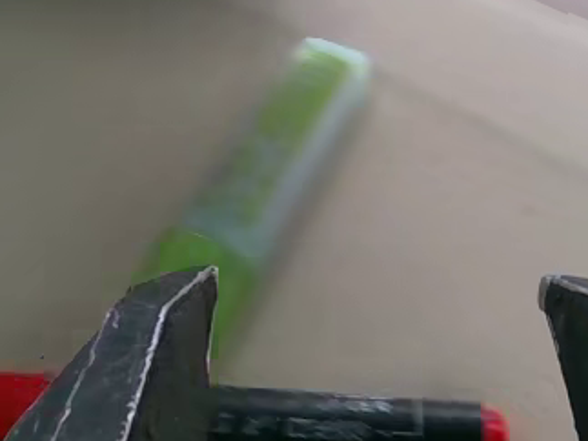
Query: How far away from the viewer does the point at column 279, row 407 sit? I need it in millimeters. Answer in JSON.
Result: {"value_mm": 142}
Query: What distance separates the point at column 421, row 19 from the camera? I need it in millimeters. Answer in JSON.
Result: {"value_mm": 200}
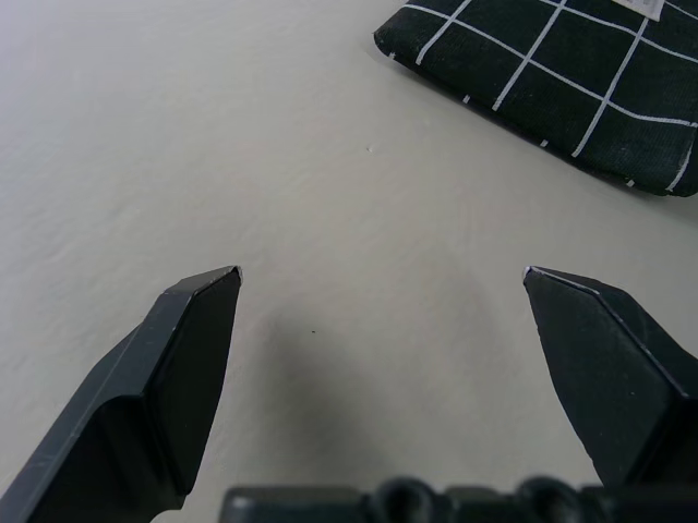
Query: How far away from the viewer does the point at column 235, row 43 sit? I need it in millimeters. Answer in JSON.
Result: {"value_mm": 168}
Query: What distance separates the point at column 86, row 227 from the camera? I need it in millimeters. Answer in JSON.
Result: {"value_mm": 124}
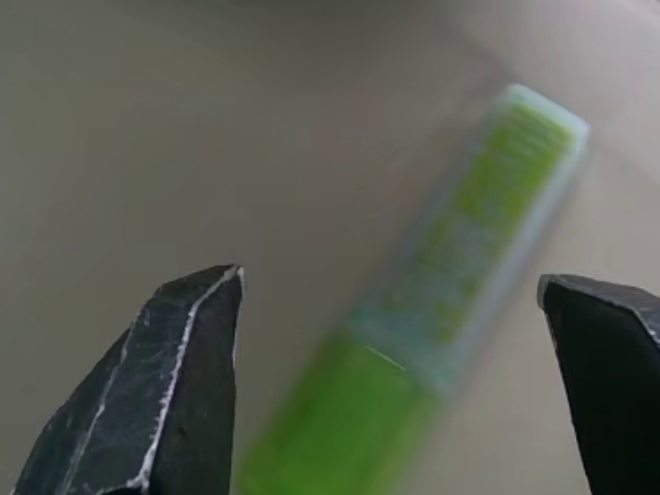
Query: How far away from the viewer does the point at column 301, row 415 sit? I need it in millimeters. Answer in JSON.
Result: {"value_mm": 130}
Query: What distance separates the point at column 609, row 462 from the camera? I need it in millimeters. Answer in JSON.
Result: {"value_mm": 81}
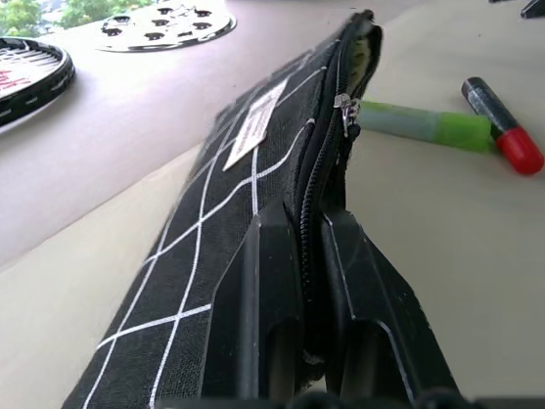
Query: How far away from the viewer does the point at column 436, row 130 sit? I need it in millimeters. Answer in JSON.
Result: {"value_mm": 253}
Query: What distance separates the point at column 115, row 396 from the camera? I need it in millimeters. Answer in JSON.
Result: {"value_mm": 119}
